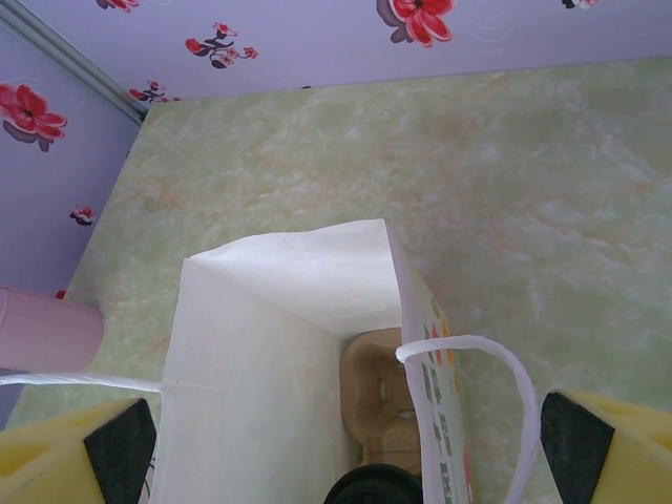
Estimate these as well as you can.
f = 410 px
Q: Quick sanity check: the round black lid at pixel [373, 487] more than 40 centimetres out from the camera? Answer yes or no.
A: No
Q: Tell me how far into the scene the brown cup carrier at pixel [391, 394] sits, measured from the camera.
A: 40.6 centimetres.
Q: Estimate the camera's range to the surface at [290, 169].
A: Maybe 57.7 centimetres.
